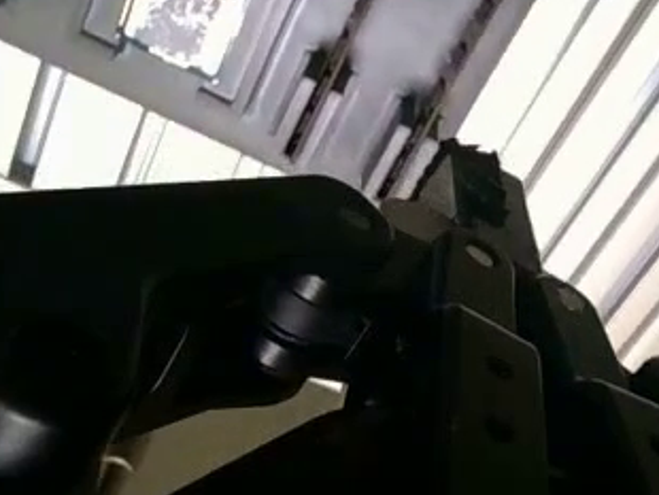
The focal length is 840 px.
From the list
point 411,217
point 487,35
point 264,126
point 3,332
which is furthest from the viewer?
point 264,126

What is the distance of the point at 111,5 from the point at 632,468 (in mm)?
255

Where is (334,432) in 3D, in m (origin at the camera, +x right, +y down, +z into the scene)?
(0.001, 0.019, 0.086)

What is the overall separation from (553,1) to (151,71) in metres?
0.144

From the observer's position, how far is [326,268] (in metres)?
0.099

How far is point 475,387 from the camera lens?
3.34 inches

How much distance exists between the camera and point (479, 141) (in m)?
0.315

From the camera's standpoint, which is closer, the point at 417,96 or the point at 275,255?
the point at 275,255

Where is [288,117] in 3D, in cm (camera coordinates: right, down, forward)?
(-1.3, -4.4, 29.2)

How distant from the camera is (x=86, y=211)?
0.091 metres

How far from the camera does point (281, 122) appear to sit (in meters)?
0.293

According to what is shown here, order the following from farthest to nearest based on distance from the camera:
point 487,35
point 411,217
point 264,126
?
point 264,126 → point 487,35 → point 411,217

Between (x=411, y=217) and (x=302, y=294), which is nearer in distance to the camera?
(x=302, y=294)

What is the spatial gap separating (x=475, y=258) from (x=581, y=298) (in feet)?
0.066

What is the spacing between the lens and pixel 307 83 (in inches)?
11.20

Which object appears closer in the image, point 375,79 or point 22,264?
point 22,264

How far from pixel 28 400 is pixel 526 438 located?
4.5 cm

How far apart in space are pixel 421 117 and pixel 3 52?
0.155 metres

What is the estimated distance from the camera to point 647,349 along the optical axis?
1.165ft

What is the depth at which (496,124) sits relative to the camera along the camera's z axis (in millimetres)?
311

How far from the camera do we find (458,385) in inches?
3.31

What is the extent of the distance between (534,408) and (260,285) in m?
0.034

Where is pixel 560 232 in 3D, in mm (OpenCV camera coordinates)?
(94, -6, 332)
